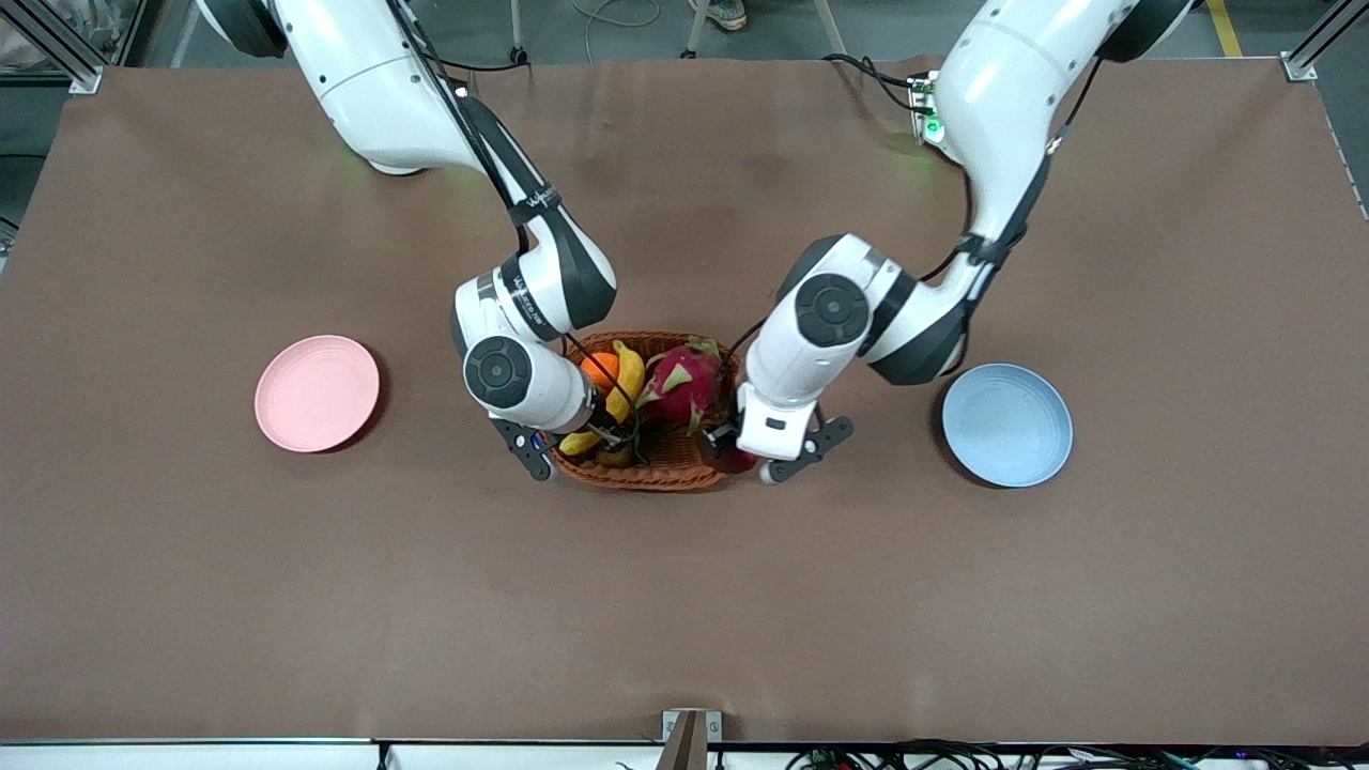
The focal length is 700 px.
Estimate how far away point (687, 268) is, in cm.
122.0
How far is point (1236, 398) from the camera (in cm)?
111.8
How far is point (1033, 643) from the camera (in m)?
1.00
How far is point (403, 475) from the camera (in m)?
1.10
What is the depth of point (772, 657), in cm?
99.5
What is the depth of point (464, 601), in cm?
103.0
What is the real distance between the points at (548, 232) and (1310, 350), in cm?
123.9
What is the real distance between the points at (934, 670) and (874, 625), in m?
0.10
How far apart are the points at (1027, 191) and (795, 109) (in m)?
0.78
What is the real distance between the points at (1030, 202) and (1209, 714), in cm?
79.2
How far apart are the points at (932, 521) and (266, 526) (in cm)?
100.6
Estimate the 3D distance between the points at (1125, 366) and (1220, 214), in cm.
37.2
